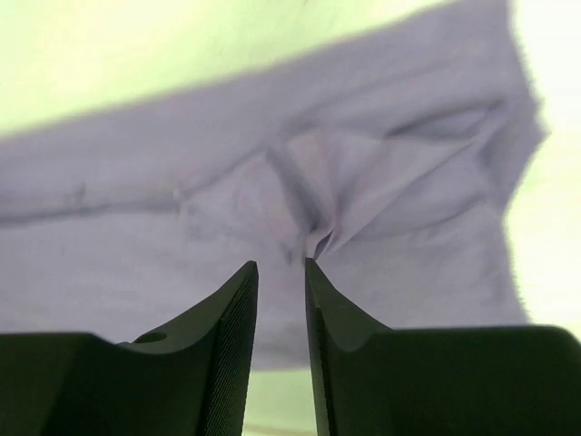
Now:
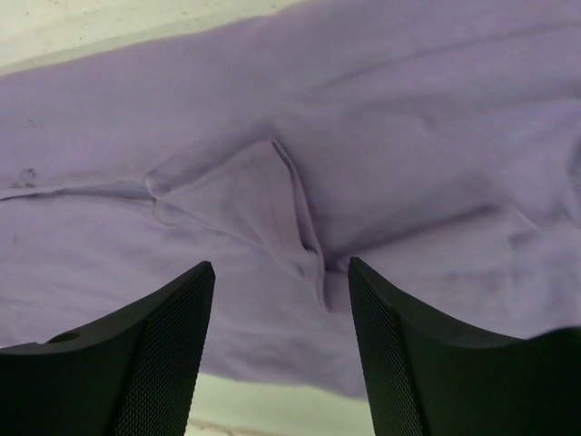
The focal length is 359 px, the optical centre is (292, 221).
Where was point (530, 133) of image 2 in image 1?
[454, 138]
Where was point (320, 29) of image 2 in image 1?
[300, 75]
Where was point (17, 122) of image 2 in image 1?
[77, 152]
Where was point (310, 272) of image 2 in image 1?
[301, 261]
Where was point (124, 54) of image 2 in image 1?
[162, 98]
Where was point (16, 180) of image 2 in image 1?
[69, 197]
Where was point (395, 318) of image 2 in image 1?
on the gripper
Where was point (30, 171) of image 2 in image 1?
[81, 189]
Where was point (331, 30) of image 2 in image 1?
[308, 75]
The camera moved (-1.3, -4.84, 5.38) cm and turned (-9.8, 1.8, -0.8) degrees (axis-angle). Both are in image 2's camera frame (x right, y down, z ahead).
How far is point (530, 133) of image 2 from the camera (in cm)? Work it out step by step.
Same point in image 1: (454, 138)
Lens distortion: small
Corrected for the turn = (454, 138) rotated by (9.8, -1.8, 0.8) degrees = (451, 74)
Disparity in x = 451 − 530 = -79 px
Pixels from centre = 451 − 292 = 159 px
Depth = (focal length × move right − pixels from centre × move ahead) ÷ disparity = (359 × (-1.3) − 159 × 5.38) ÷ (-79) = (-466.7 − 855.42) ÷ (-79) = -1322.12 ÷ (-79) = 16.7 cm
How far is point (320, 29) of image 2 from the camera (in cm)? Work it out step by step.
Same point in image 1: (300, 75)
Lens distortion: small
Corrected for the turn = (300, 75) rotated by (9.8, -1.8, 0.8) degrees = (292, -3)
Disparity in y = -3 − 29 = -32 px
Pixels from centre = -3 − 221 = -224 px
Depth = (focal length × move down − pixels from centre × move ahead) ÷ disparity = (359 × (-4.84) − (-224) × 5.38) ÷ (-32) = (-1737.56 − (-1205.12)) ÷ (-32) = -532.44 ÷ (-32) = 16.6 cm
